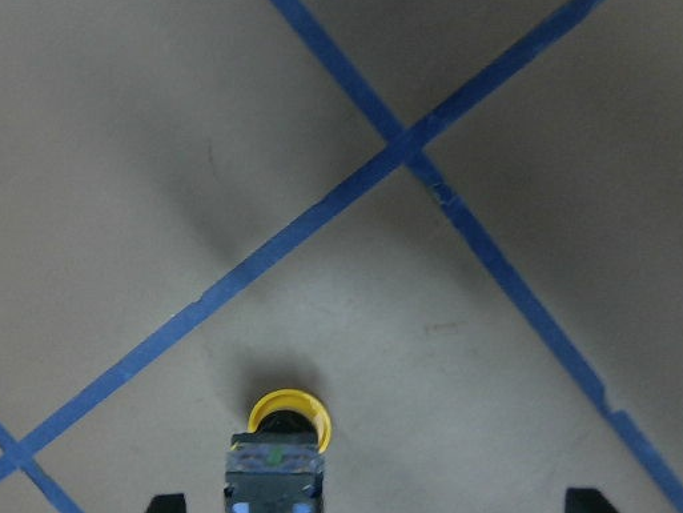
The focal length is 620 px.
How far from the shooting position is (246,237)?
282 millimetres

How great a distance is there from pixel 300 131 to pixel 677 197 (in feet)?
0.556

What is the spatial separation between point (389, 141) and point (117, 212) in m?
0.127

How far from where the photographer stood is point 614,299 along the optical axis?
0.936 feet

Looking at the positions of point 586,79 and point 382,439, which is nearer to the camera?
point 586,79

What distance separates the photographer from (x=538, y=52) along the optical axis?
27.1 centimetres

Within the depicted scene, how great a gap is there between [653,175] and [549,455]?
137 mm

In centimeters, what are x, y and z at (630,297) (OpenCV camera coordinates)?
(13.2, 1.9, 28.5)

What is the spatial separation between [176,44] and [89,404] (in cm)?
17.3

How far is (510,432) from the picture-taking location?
0.294 meters

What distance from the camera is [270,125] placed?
276 mm

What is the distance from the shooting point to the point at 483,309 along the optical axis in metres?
0.286

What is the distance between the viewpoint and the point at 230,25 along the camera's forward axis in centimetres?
27.0

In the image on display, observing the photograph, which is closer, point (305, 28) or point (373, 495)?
point (305, 28)

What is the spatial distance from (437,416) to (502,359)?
0.135 ft

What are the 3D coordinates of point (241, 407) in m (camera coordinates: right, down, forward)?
(-0.048, 0.072, 0.293)

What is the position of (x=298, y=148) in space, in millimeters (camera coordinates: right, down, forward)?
(-19, -48, 277)

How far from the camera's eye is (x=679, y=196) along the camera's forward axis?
27.9 centimetres

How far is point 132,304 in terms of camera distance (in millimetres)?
287

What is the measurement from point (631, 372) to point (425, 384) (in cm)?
9.6
